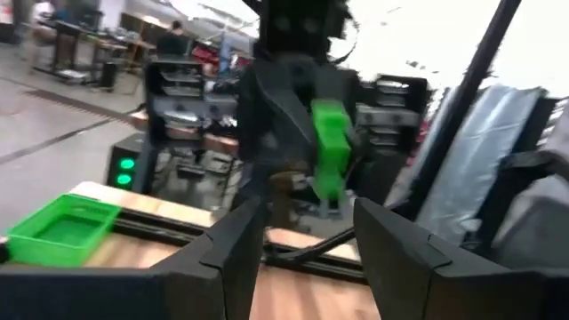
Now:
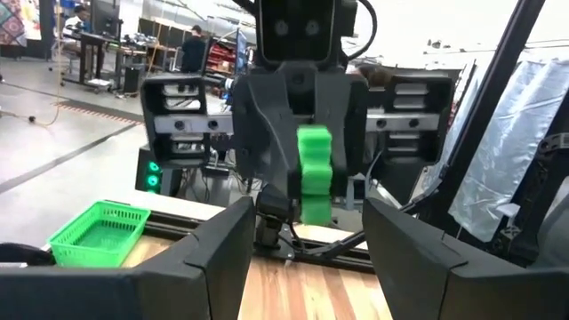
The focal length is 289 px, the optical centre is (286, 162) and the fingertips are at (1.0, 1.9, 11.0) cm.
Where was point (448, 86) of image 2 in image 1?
[424, 89]
